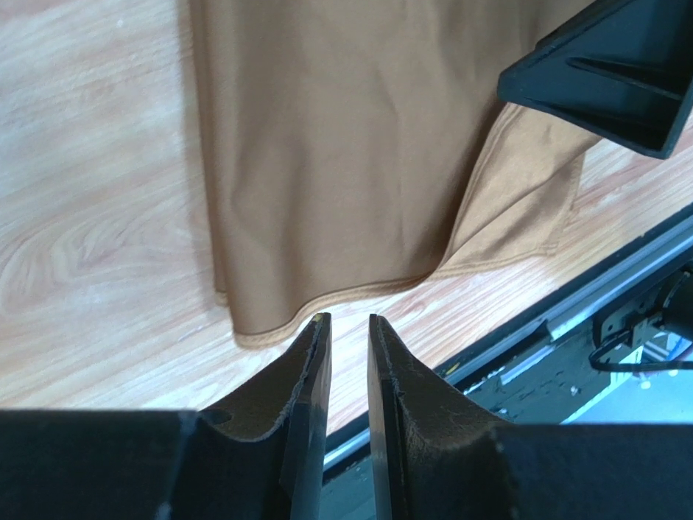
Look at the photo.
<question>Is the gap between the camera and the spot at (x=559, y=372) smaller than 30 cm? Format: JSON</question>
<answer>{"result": false}</answer>
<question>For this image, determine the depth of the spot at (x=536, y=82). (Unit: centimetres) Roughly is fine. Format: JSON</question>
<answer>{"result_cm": 21}</answer>
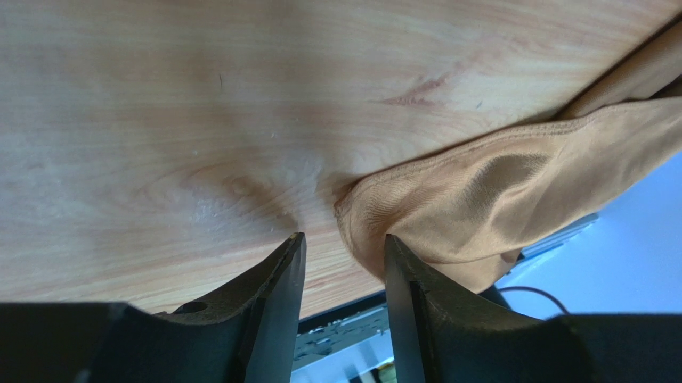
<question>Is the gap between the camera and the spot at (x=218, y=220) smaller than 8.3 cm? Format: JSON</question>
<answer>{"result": false}</answer>
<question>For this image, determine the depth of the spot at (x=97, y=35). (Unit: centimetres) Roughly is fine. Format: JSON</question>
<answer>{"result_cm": 6}</answer>
